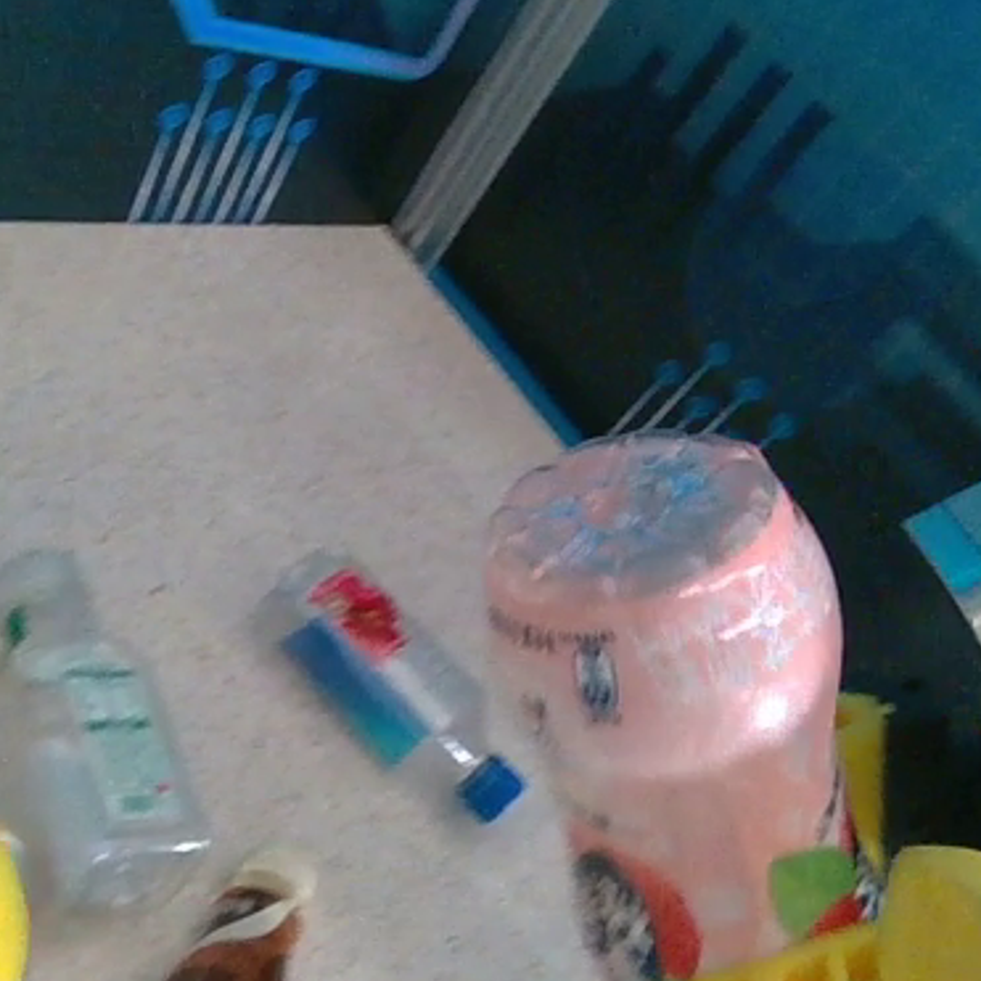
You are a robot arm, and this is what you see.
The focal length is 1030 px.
<question>Judging by the image, how wide do you think the pinkish bottle is?
a. 34mm
b. 57mm</question>
<answer>b</answer>
<question>The pinkish bottle length?
a. 114mm
b. 179mm
c. 282mm</question>
<answer>a</answer>
